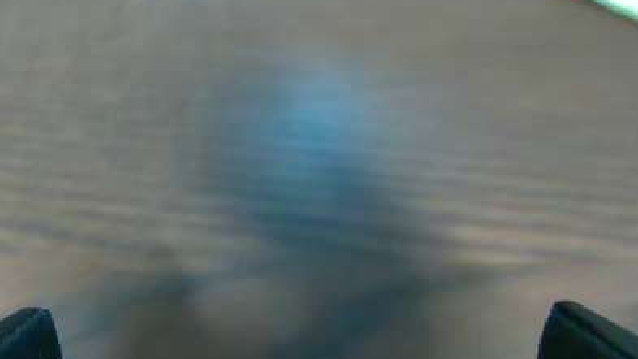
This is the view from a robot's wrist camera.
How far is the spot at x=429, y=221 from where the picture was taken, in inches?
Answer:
Approximately 8 inches.
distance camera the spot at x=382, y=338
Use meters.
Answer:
Approximately 0.19 meters.
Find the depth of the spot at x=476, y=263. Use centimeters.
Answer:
Approximately 21 centimeters.
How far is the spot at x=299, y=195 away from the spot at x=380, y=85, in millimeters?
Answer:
Approximately 67 millimeters.
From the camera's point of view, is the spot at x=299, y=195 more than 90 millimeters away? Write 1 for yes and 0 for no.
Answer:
1
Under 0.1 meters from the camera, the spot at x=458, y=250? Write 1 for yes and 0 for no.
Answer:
0
